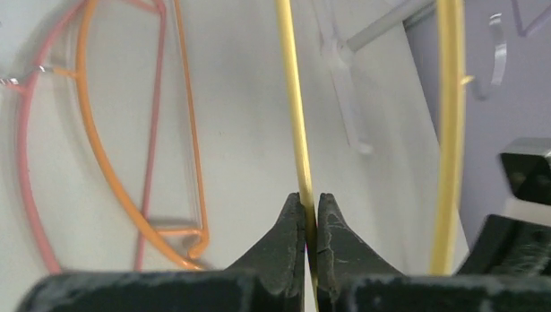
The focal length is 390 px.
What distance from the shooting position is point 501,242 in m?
0.234

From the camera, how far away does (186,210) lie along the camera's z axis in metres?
0.412

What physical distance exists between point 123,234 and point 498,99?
787 mm

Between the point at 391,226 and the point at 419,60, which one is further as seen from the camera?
the point at 419,60

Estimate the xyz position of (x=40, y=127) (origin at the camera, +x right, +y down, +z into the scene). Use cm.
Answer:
(-20.2, -2.4, 35.5)

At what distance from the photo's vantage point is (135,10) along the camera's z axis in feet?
1.498

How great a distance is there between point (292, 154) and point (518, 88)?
1.845 feet

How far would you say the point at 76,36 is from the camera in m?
0.404

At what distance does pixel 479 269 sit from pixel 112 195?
314 mm

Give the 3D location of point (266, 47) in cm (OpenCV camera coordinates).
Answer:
(-1.2, -16.2, 57.9)

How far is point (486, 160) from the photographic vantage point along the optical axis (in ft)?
2.636

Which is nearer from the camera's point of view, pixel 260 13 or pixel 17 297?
pixel 17 297

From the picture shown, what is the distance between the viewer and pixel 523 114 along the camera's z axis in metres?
0.754

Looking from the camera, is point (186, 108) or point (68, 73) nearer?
point (68, 73)

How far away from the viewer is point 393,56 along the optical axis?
83.9 centimetres

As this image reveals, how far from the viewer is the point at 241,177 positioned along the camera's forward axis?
0.469 m

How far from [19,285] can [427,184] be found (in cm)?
66.6
